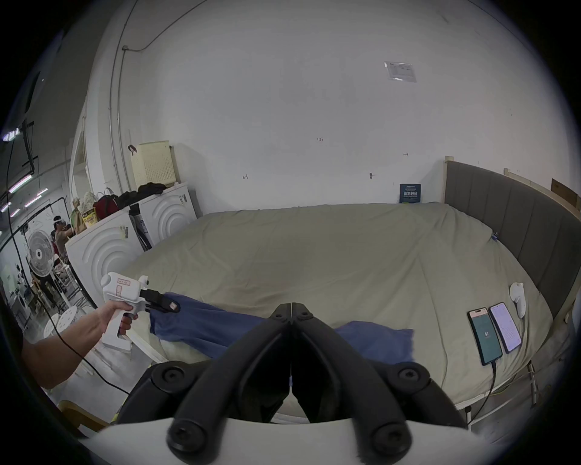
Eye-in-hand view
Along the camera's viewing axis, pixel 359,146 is 1.036 m out.
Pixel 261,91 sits 1.008 m from the camera.
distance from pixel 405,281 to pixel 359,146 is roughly 0.973 m
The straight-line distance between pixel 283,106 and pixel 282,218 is 0.832 m.
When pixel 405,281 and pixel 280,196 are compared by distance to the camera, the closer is pixel 405,281.
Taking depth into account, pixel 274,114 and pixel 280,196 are 0.649 m apart.
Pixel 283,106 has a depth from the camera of 1.036 m.
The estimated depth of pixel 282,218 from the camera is 1.058 m.
